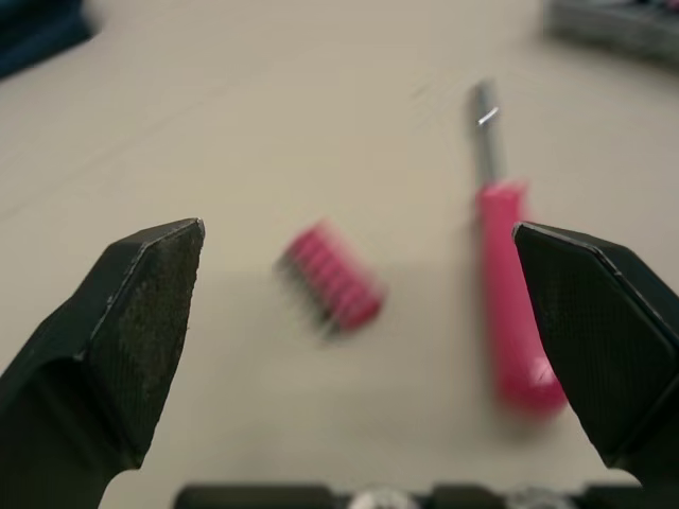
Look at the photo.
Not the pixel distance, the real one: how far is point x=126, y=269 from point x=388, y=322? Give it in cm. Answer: Around 11.0 centimeters
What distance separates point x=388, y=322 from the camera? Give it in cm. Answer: Around 16.0 centimeters
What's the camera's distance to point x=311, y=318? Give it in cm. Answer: Around 16.7 centimeters
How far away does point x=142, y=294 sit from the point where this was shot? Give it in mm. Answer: Around 67 millimeters
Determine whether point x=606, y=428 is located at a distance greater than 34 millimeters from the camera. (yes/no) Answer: Yes
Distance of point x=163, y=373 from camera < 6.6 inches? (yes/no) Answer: Yes
